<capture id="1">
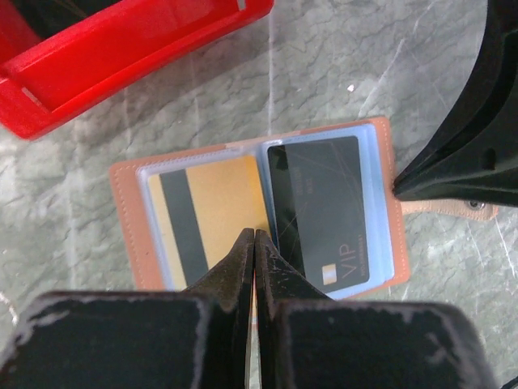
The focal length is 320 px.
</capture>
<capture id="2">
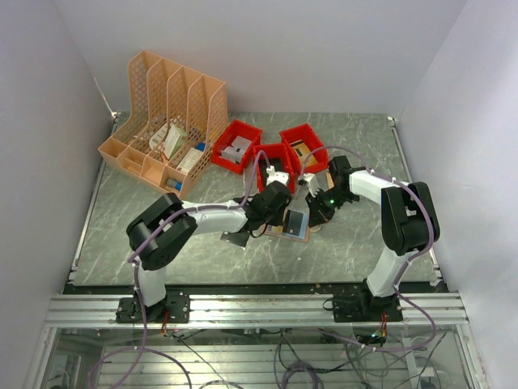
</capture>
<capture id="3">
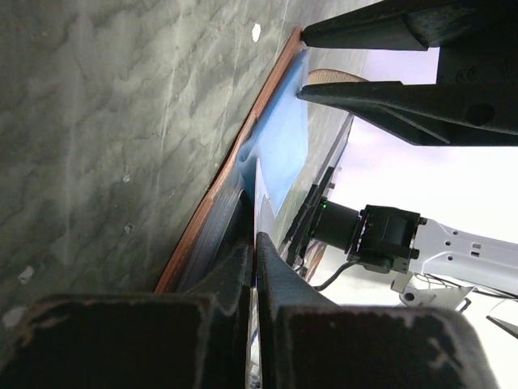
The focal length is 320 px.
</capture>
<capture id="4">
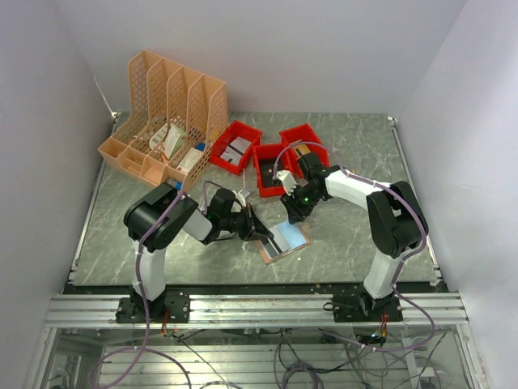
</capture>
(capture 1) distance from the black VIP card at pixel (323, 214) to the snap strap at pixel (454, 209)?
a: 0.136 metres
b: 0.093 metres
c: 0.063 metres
b
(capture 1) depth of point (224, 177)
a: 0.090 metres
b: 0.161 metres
b
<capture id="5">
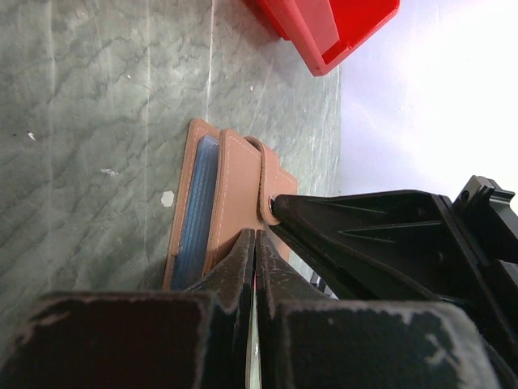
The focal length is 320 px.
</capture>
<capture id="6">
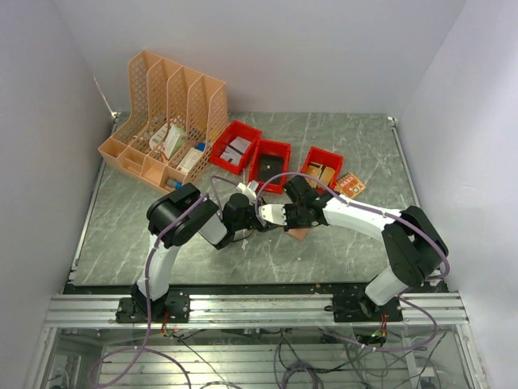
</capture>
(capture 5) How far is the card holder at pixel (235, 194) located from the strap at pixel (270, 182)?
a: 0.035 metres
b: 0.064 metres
a
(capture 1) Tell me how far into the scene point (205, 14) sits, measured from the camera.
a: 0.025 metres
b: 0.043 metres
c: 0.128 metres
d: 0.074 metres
c
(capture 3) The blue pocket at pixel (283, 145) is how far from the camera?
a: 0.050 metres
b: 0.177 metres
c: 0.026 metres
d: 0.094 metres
b
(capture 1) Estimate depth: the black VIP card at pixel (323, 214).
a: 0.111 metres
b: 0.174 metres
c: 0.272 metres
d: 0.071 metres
b
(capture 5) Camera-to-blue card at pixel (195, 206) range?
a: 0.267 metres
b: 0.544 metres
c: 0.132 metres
c
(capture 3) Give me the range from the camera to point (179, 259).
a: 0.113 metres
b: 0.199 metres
a
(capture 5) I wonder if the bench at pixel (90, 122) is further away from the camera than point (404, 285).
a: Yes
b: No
b
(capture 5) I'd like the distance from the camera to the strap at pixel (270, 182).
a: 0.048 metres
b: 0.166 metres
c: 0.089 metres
b
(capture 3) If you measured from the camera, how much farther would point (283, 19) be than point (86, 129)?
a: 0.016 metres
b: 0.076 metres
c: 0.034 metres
b
